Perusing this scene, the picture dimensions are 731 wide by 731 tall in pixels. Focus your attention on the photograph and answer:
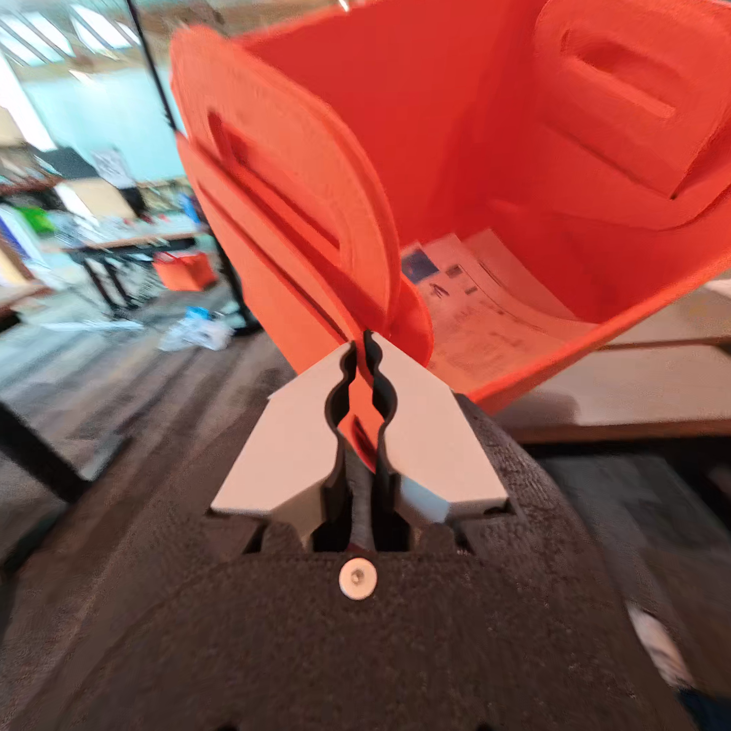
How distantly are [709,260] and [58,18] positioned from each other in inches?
234.54

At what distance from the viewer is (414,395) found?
3.73 inches

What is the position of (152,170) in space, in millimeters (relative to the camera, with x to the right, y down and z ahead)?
(-2623, -2398, 3776)

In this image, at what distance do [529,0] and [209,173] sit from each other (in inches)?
12.24

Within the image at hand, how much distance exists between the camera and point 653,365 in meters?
0.477

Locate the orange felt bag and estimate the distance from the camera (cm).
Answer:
(395, 118), 27.5 cm

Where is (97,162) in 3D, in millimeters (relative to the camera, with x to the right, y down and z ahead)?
(-2337, -1770, 2672)

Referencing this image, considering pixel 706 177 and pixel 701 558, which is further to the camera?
pixel 701 558

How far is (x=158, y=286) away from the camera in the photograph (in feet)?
10.616

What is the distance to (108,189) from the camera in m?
1.990

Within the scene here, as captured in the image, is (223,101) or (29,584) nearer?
(223,101)

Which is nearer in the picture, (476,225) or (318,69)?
(318,69)

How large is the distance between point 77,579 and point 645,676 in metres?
1.456

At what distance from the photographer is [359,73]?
9.18 inches

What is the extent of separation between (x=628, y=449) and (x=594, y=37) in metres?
0.485

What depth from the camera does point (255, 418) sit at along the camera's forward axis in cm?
8.7

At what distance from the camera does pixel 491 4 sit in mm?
249

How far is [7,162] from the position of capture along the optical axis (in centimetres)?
315.6
